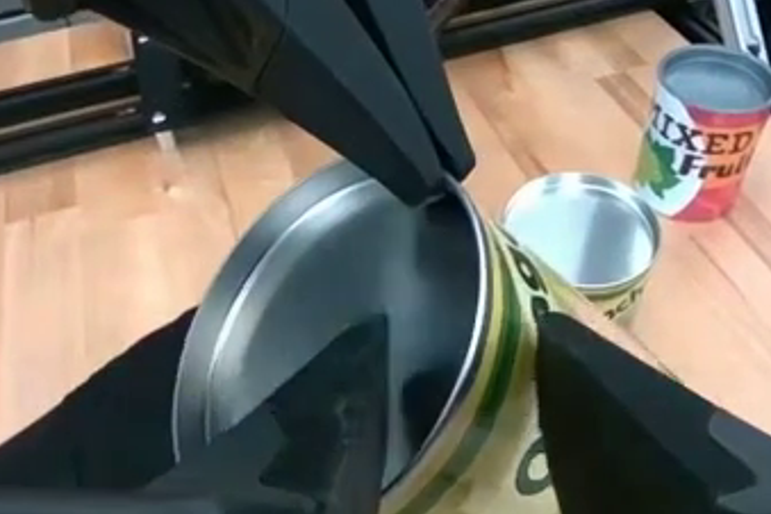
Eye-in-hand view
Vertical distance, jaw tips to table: 242mm
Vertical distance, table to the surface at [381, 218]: 236mm
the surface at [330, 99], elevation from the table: 264mm
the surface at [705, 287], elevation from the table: 0mm
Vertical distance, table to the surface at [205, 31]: 267mm
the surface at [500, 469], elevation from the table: 235mm
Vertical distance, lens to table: 336mm
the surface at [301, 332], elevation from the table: 223mm
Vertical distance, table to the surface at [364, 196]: 236mm
